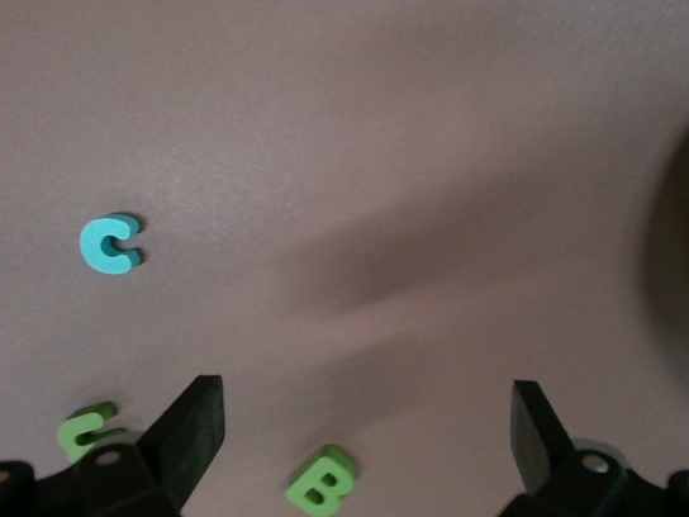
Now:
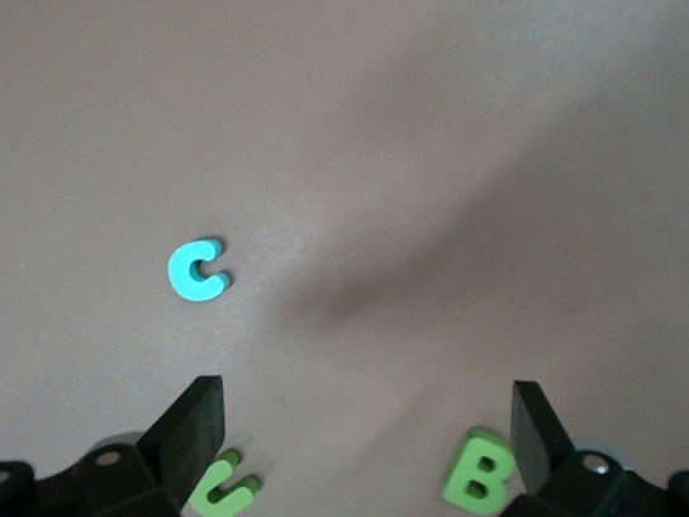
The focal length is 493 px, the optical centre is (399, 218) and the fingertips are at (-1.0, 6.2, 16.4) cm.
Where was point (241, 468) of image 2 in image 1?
[113, 421]
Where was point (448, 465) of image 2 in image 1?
[296, 472]
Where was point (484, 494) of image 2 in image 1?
[321, 502]
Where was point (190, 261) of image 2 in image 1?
[103, 236]
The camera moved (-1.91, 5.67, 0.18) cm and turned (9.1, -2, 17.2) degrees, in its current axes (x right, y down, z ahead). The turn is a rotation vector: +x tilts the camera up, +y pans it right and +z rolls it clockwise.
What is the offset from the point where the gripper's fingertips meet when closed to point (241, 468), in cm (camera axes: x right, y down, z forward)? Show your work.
Same point in image 1: (113, 421)
Lens distortion: small
Corrected for the turn = (113, 421) rotated by (-9.1, 2, -17.2) degrees = (199, 596)
Disparity in y = 596 - 468 = 128 px
Pixels from centre = 596 - 218 = 378 px
Depth = (focal length × move down - pixels from centre × move ahead) / disparity = (493 × 5.67 - 378 × 0.18) / 128 = (2795.31 - 68.04) / 128 = 2727.27 / 128 = 21.3 cm
Right of the camera = (x - centre x) × depth / focal length = (241 - 399) × 21.3 / 493 = -6.8 cm
Down from the camera = (y - centre y) × depth / focal length = (468 - 218) × 21.3 / 493 = 10.8 cm
Offset = (right, down, depth) - fingertips = (-6.8, 10.8, 21.3) - (-1.0, 6.2, 16.4) = (-5.8, 4.6, 4.9) cm
Would closing now pinch that exact spot? no
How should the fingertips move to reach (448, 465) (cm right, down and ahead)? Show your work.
Same point in image 1: (296, 472)
Lens distortion: small
Corrected for the turn = (296, 472) rotated by (-9.1, 2, -17.2) degrees = (404, 598)
Disparity in y = 598 - 465 = 133 px
Pixels from centre = 598 - 218 = 380 px
Depth = (focal length × move down - pixels from centre × move ahead) / disparity = (493 × 5.67 - 380 × 0.18) / 133 = (2795.31 - 68.4) / 133 = 2726.91 / 133 = 20.5 cm
Right of the camera = (x - centre x) × depth / focal length = (448 - 399) × 20.5 / 493 = 2.0 cm
Down from the camera = (y - centre y) × depth / focal length = (465 - 218) × 20.5 / 493 = 10.3 cm
Offset = (right, down, depth) - fingertips = (2.0, 10.3, 20.5) - (-1.0, 6.2, 16.4) = (3.0, 4.1, 4.1) cm
Would closing now pinch that exact spot? no
